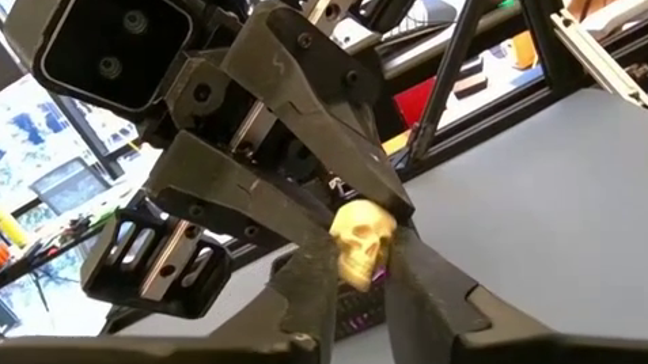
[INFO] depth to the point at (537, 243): 0.385 metres
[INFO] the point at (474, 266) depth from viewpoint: 0.396 metres
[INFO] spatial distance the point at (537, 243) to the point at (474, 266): 0.055 metres
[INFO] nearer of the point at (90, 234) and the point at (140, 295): The point at (140, 295)
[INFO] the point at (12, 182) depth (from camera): 2.999 metres
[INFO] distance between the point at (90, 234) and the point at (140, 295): 1.786 metres
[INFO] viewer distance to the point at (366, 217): 0.109 metres
